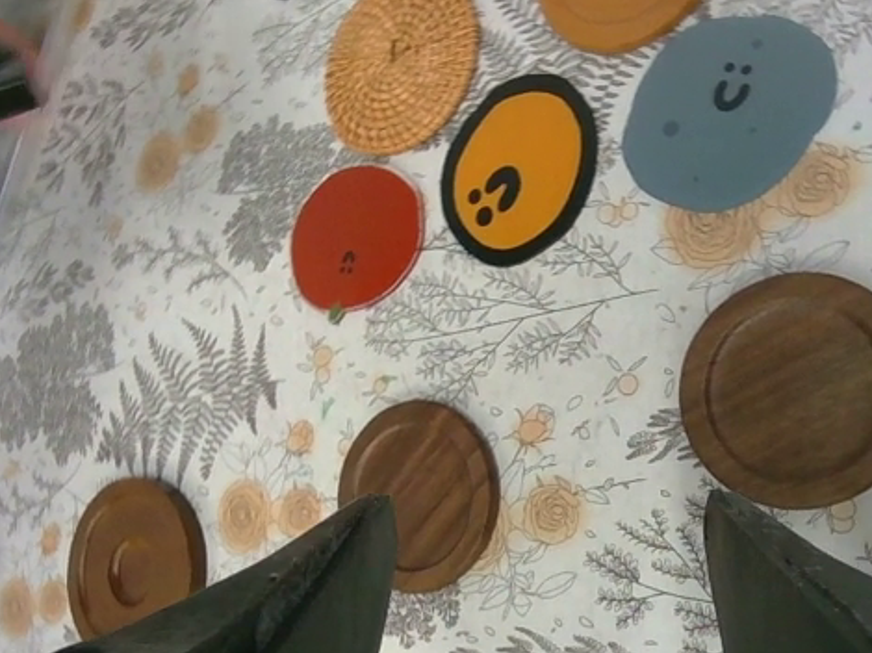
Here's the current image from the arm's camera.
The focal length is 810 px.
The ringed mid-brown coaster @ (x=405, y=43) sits 342 mm from the gripper's fingertips.
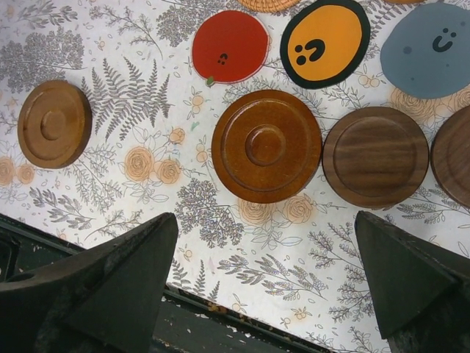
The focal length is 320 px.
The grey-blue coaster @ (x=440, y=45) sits 236 mm from the gripper's fingertips.
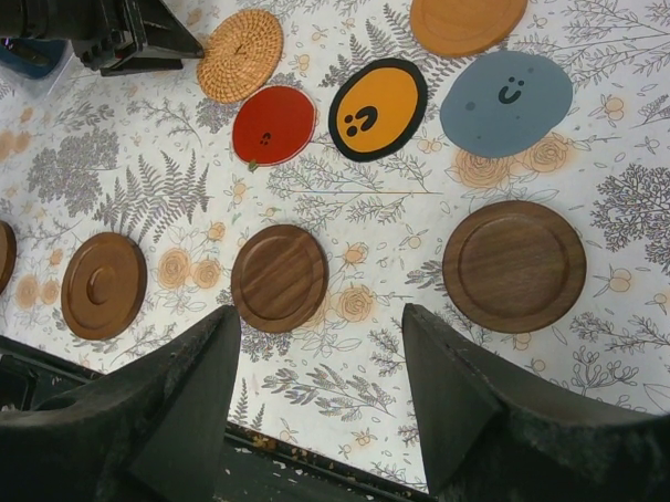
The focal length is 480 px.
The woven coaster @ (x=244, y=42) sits 402 mm from the gripper's fingertips.
